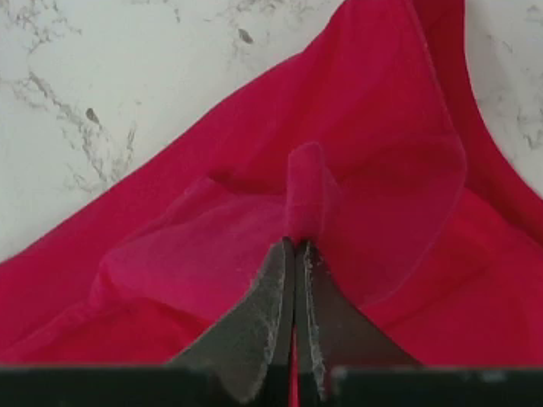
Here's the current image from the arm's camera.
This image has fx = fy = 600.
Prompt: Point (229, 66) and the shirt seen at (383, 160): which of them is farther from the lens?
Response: Probably point (229, 66).

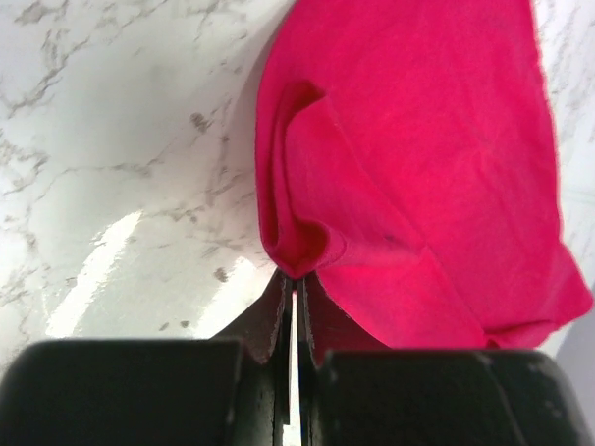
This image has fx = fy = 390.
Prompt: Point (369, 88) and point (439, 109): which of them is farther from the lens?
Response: Probably point (439, 109).

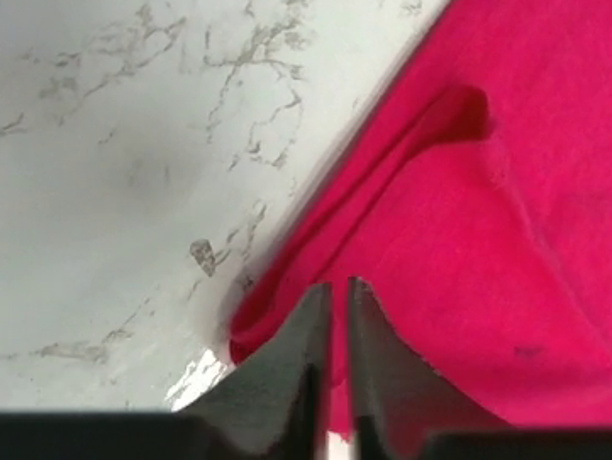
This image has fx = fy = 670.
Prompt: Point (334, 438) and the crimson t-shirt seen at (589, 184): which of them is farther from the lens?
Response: Probably the crimson t-shirt seen at (589, 184).

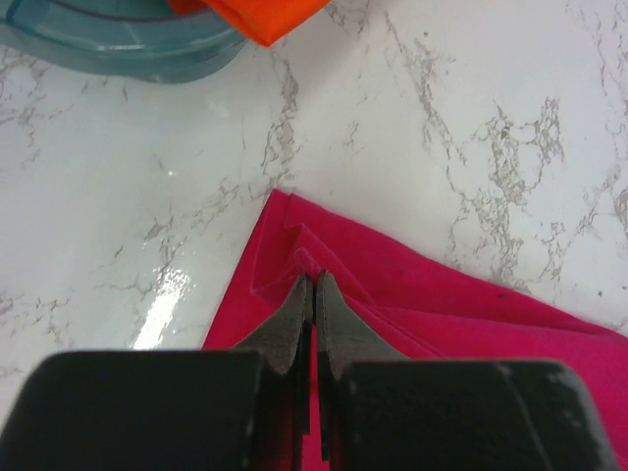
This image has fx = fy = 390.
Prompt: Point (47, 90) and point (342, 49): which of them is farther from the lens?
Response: Probably point (342, 49).

